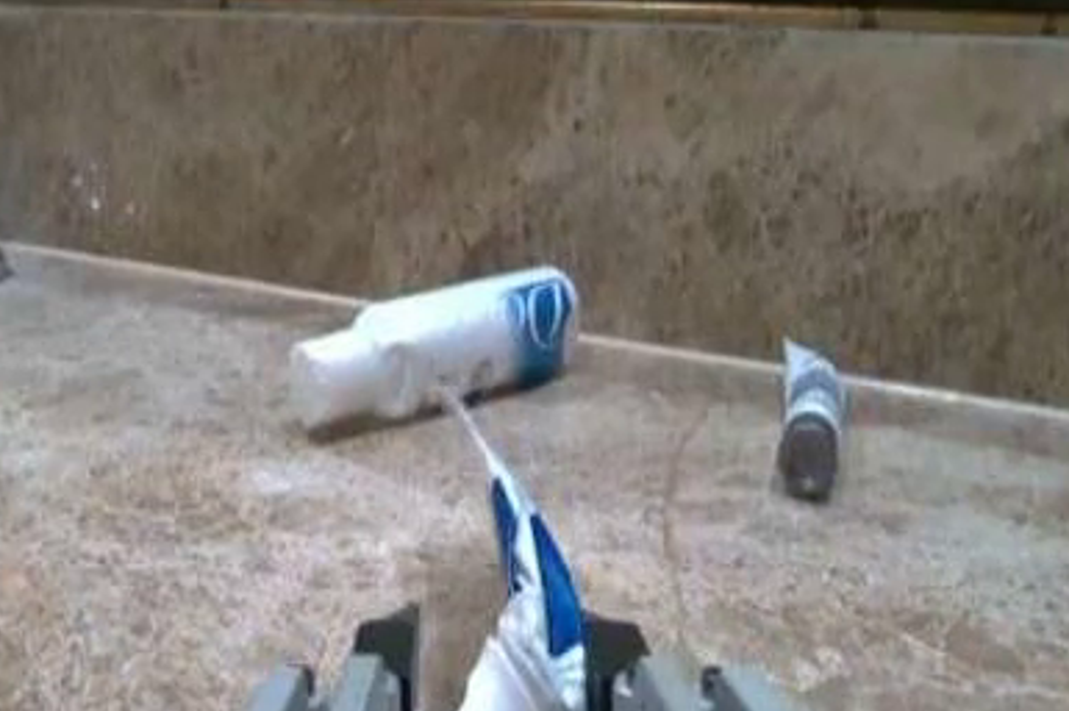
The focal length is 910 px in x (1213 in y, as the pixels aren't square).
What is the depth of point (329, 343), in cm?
37.5
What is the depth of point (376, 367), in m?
0.374
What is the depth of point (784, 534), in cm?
31.2
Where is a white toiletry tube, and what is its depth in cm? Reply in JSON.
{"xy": [487, 334], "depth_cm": 39.7}
